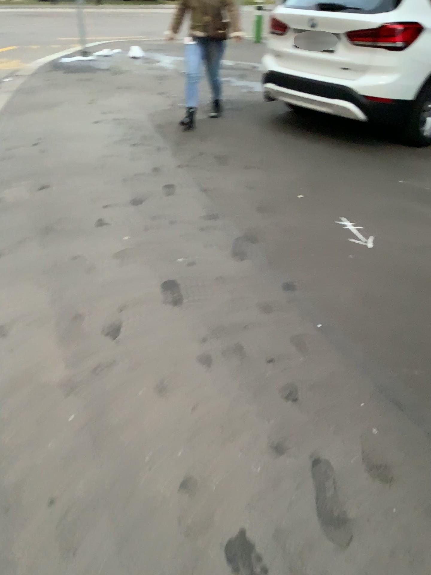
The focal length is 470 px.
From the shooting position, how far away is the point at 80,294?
2367 mm

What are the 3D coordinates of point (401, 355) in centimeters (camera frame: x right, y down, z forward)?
(79, 31, 199)

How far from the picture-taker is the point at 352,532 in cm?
135

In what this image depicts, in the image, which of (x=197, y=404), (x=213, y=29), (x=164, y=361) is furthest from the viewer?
(x=213, y=29)

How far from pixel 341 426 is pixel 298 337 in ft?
1.68

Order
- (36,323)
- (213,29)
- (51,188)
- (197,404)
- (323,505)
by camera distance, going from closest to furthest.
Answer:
(323,505)
(197,404)
(36,323)
(51,188)
(213,29)

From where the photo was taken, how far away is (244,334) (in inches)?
83.3

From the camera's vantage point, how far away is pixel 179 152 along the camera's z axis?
421 cm

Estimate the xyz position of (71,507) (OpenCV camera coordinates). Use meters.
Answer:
(-0.43, 0.68, 1.43)

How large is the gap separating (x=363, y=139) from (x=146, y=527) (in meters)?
4.36

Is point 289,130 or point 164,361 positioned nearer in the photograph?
point 164,361

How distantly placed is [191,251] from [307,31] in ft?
9.15

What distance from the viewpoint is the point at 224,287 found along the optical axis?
2438 mm

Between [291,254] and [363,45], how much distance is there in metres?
2.44

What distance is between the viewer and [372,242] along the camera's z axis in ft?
9.45

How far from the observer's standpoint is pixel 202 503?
1.44 metres

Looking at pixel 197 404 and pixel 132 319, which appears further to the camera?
pixel 132 319

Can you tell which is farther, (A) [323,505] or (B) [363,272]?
(B) [363,272]

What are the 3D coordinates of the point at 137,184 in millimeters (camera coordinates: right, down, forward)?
(-585, -730, 3566)

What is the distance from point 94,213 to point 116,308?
1084 millimetres

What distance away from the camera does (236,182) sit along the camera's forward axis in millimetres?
3674

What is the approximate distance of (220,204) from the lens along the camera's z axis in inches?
130

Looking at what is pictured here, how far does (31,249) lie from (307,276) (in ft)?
5.19
